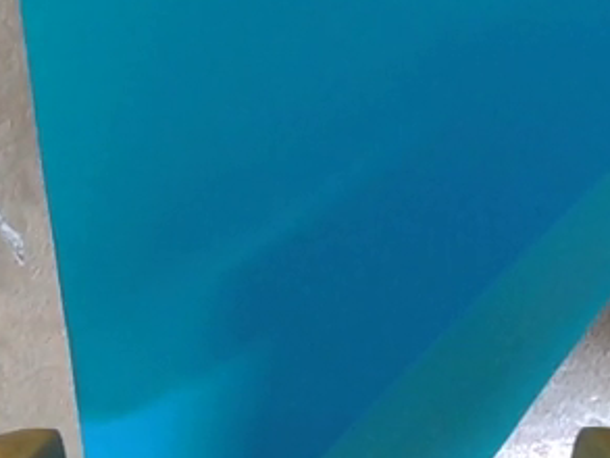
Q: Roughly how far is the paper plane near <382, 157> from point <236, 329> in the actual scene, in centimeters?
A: 2.9 centimeters
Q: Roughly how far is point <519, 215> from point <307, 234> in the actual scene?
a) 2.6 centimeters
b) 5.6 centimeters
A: a
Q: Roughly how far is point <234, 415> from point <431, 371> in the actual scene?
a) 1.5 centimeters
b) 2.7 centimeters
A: b
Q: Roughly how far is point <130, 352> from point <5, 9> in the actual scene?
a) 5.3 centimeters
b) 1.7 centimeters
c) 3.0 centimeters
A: a
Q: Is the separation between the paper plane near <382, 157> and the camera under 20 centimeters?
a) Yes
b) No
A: a
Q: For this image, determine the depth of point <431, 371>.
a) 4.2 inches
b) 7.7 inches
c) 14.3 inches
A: a
